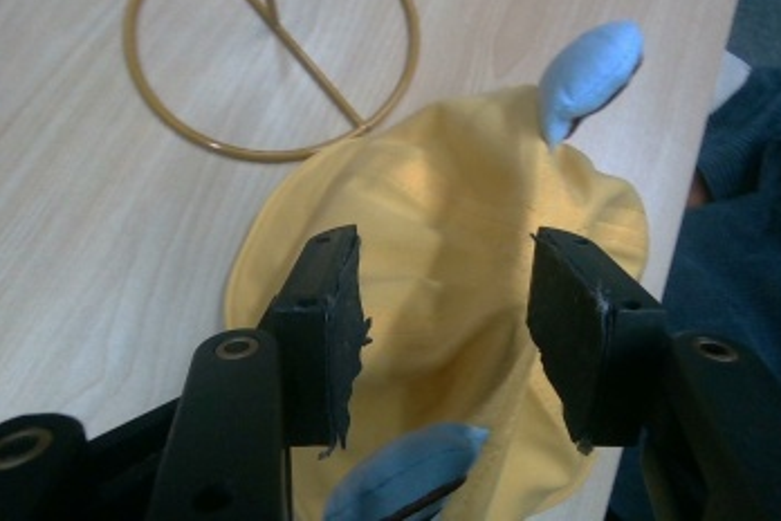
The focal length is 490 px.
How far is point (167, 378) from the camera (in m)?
0.224
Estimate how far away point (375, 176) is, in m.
0.182
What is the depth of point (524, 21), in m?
0.293
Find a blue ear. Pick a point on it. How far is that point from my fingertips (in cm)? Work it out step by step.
Where the fingertips would meet: pixel (445, 279), depth ≈ 11.2 cm
Blue ear: pixel (591, 68), depth ≈ 12.0 cm
Ahead = object depth - fingertip depth = 12.0 - 11.2 = 0.8 cm
Right of the fingertips ≈ 3.7 cm
Down from the fingertips ≈ -5.2 cm
Distance = √(ahead² + right² + down²) = √(0.8² + 3.7² + (-5.2)²) = 6.4 cm
